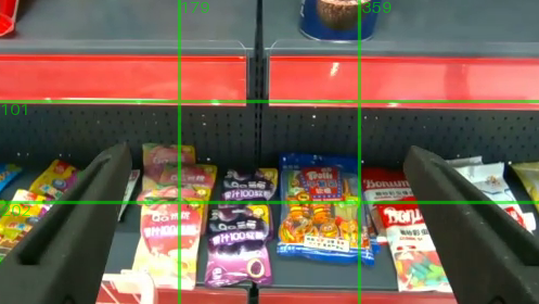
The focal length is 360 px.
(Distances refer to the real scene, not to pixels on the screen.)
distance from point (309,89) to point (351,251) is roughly 37.9 centimetres
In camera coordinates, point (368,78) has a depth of 28.6 centimetres.
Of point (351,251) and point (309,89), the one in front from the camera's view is point (309,89).
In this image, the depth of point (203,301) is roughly 55.7 centimetres.
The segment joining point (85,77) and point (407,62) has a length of 25.7 centimetres.
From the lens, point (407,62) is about 28.3 centimetres away.
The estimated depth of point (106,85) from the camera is 28.5 centimetres.
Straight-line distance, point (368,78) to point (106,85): 21.1 centimetres.
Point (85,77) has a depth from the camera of 28.3 centimetres.
